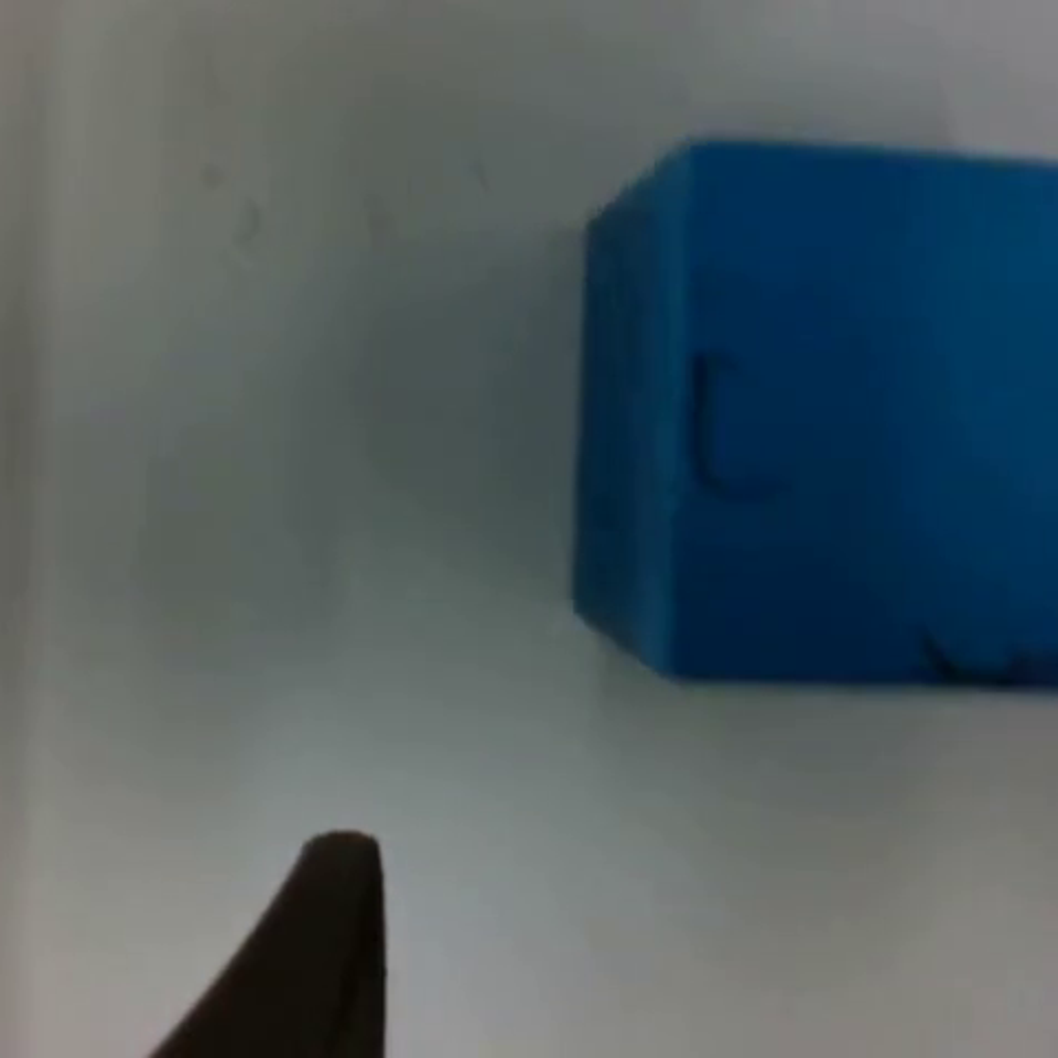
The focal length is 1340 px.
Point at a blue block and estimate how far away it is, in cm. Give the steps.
Location: (862, 468)
Opposite edges: (859, 683), (871, 152)
Size in pixels = sqrt((871 - 859)^2 + (683 - 152)^2) = 531 px
Actual size: about 4.9 cm
Distance from the camera = focal length * actual size / size in pixels = 1340 * 4.9 / 531 = 12.4 cm
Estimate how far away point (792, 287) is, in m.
0.12
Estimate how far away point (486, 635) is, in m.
0.17
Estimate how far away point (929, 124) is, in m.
0.18
